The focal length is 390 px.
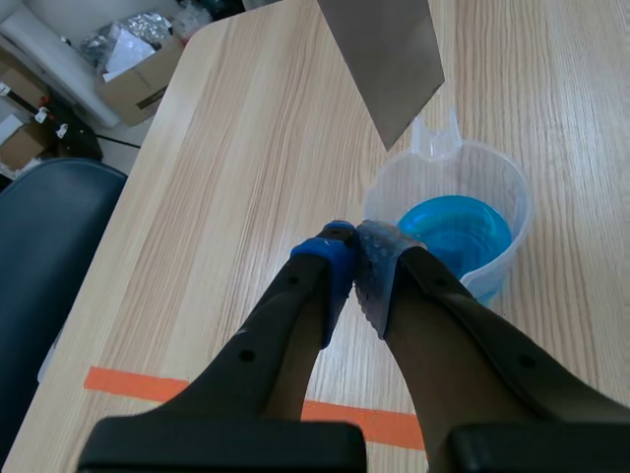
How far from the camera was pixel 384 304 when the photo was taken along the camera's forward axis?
0.111m

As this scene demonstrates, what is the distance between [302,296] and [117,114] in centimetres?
223.4

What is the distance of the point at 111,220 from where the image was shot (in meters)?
0.464

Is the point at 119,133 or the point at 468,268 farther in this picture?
the point at 119,133

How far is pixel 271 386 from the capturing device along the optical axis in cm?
6.4

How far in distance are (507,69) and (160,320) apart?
1.300 feet

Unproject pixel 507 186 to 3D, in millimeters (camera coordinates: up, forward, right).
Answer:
(33, 223, 109)

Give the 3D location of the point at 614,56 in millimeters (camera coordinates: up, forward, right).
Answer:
(154, 315, 244)

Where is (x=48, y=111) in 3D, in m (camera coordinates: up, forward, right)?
(0.529, 1.539, -1.084)

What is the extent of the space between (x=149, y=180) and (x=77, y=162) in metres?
0.090

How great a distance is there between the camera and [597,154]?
0.928 feet

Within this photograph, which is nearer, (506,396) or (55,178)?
(506,396)

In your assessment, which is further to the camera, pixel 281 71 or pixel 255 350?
pixel 281 71

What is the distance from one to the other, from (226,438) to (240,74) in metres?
0.531

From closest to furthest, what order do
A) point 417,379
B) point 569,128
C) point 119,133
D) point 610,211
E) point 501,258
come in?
point 417,379 < point 501,258 < point 610,211 < point 569,128 < point 119,133

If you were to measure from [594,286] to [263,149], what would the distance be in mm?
323

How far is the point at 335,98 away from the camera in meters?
0.417

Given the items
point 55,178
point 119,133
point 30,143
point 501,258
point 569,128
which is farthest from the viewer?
point 119,133

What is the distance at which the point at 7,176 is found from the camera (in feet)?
4.945

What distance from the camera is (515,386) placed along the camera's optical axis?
0.201ft

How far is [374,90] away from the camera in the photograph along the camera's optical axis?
0.475 feet

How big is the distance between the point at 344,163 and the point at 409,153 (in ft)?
0.460

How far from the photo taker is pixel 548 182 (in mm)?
287
